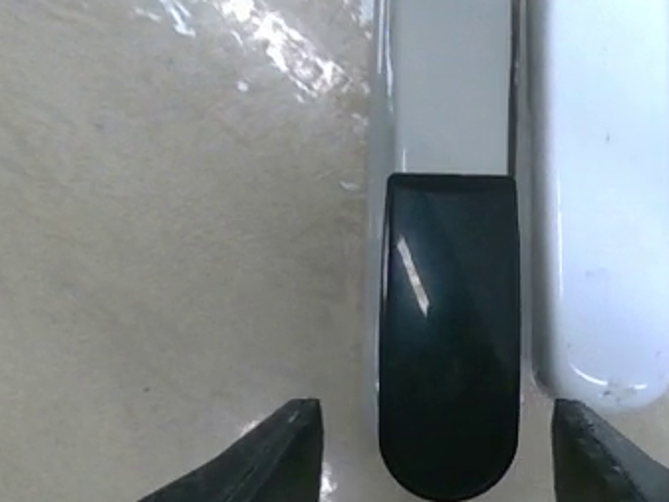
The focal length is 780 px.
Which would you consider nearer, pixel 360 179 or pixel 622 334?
pixel 622 334

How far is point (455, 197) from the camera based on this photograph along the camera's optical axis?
0.15 meters

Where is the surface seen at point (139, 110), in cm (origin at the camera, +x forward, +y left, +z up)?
(20.7, 4.8, 3.5)

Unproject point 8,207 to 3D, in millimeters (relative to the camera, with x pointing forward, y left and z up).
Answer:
(210, 81, 10)

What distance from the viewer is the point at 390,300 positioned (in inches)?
5.72

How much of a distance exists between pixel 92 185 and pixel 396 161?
0.297 ft

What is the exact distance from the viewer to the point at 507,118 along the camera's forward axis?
6.16 inches

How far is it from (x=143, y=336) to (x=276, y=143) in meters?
0.06

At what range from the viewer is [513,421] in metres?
0.14

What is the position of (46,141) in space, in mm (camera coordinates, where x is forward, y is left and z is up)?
(209, 71, 27)

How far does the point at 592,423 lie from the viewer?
0.393ft

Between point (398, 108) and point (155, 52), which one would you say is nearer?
point (398, 108)

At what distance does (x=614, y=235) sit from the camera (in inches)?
6.02

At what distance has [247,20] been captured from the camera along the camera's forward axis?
0.670 ft

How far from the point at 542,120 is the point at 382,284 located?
0.166 feet

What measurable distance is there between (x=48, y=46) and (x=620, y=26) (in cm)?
13.8

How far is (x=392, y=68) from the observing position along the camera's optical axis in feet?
0.52

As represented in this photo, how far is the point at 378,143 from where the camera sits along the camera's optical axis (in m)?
0.16

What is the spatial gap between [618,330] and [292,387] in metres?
0.09

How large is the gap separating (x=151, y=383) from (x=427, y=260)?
95mm

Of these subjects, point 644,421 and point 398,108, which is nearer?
point 398,108
